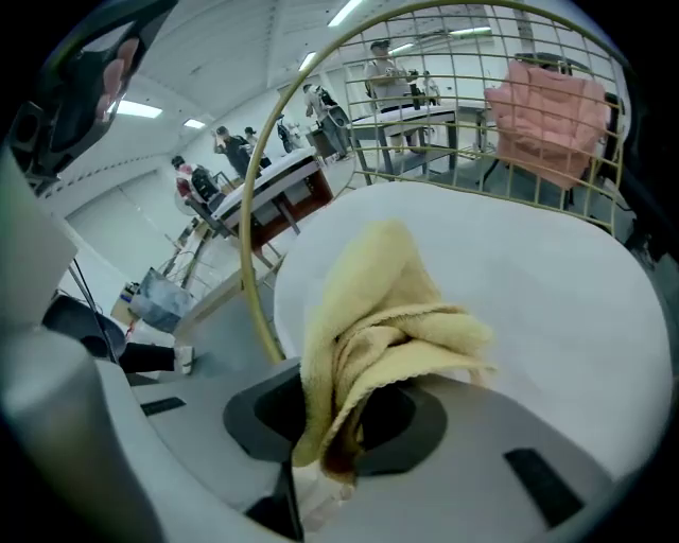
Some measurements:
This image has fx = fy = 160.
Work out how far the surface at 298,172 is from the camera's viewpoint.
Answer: 69.4 cm.
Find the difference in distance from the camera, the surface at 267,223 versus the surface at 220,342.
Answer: 30.1 cm.
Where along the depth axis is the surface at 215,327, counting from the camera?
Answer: 90.3 cm.
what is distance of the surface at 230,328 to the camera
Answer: 84.2 cm.
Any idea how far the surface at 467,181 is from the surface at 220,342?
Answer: 195.3 cm.
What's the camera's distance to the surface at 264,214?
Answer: 106.2 cm.
